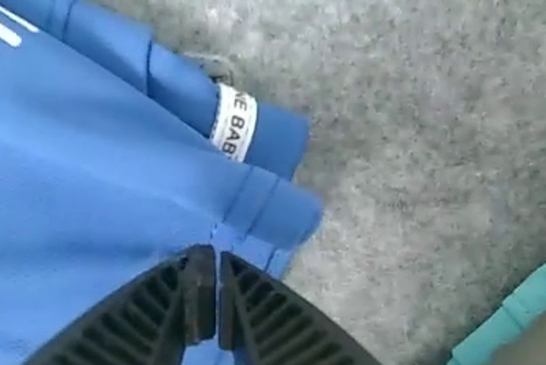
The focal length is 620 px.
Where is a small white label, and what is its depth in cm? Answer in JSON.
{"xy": [235, 122], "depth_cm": 15.8}
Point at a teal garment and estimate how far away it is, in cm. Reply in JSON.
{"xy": [519, 315], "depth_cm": 16.7}
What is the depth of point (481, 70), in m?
0.168
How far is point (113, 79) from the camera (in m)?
0.138
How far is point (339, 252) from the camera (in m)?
0.179
